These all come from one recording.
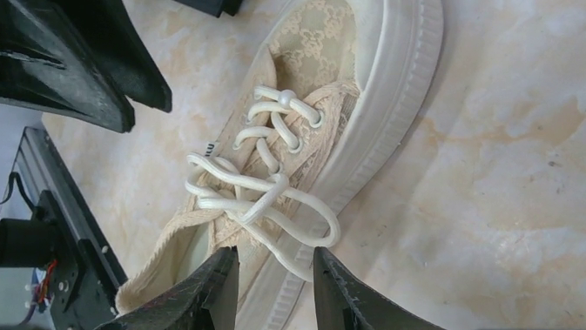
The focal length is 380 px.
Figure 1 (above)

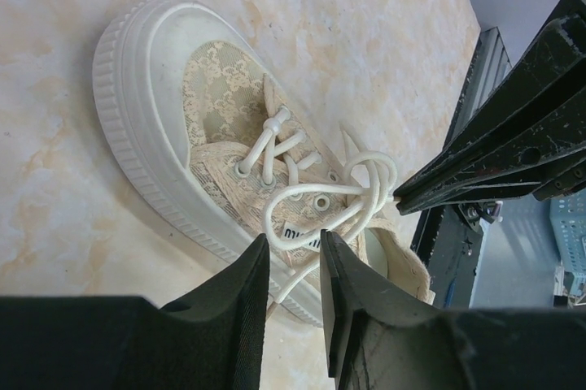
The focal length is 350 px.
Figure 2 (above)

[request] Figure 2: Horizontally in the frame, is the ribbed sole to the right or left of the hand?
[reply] Left
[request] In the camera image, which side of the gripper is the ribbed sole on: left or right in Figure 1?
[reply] Right
